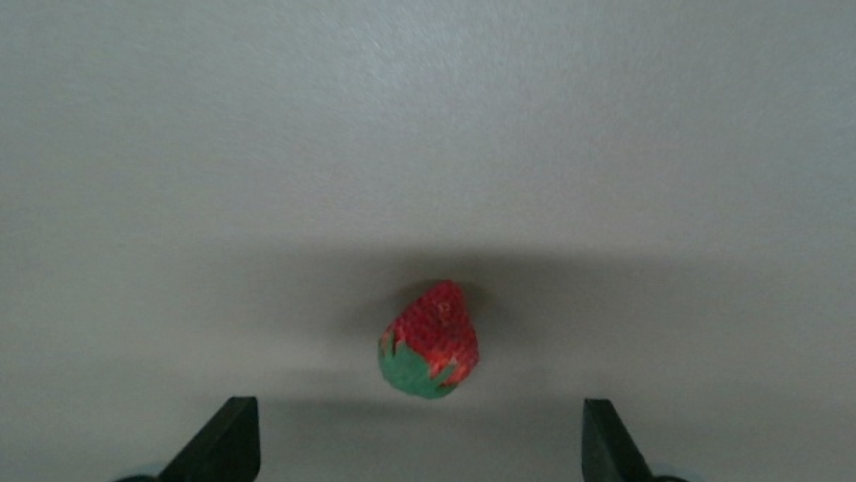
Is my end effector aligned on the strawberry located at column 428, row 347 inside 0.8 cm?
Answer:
no
